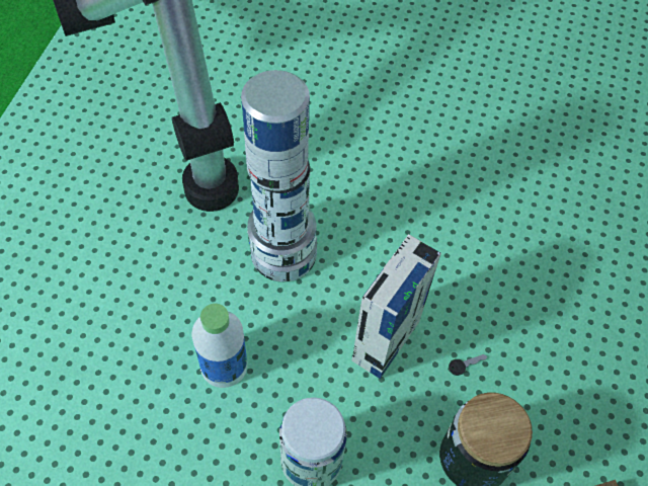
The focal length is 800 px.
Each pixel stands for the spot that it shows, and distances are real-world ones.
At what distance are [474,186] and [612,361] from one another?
291 millimetres

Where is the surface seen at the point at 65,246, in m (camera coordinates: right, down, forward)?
(-0.337, 0.005, 1.031)

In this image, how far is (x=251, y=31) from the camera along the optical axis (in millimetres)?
1237

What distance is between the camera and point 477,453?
795 mm

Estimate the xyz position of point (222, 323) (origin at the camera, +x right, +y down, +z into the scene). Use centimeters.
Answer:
(-10.7, 8.4, 83.3)

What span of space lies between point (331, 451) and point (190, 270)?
1.115 feet

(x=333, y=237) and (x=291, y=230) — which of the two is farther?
(x=333, y=237)

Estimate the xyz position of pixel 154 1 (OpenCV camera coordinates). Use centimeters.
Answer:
(-18.0, -25.6, 84.0)

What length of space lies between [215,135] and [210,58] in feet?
0.98

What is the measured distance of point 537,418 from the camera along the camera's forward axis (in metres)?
0.94

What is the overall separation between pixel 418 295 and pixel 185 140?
330 millimetres

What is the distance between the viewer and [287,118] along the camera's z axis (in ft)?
2.47

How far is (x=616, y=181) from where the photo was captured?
111.3 cm

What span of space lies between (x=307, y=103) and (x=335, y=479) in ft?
1.37

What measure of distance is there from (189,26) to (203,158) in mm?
176

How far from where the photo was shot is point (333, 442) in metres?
0.79

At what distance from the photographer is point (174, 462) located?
0.89 m

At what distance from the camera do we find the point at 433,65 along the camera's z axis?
1.21 m

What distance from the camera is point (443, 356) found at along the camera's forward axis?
971 millimetres

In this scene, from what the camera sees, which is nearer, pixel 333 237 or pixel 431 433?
pixel 431 433
